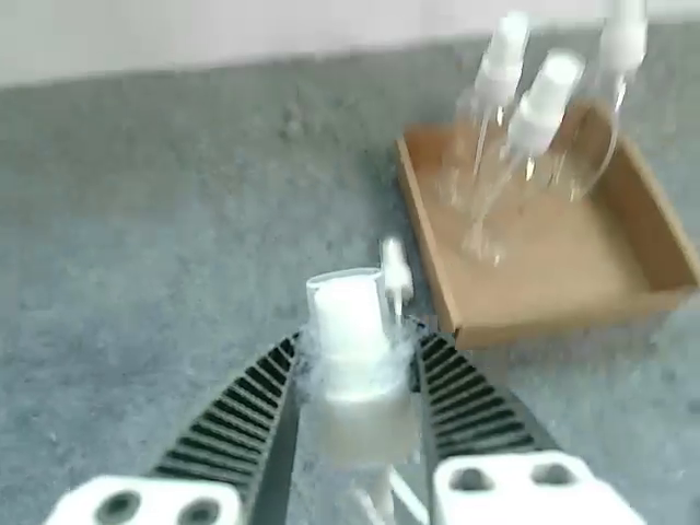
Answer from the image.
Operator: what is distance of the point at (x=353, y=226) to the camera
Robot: The point at (x=353, y=226) has a depth from the camera of 36.7 centimeters.
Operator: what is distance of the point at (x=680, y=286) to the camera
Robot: The point at (x=680, y=286) has a depth from the camera of 30.3 centimeters.
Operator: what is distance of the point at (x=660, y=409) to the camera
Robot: The point at (x=660, y=409) has a depth from the camera of 29.3 centimeters.
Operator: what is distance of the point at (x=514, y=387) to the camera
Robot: The point at (x=514, y=387) has a depth from the camera of 30.5 centimeters.
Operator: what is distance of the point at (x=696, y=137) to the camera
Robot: The point at (x=696, y=137) has a depth from the camera of 38.8 centimeters.
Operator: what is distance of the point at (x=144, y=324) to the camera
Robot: The point at (x=144, y=324) has a depth from the camera of 33.7 centimeters.
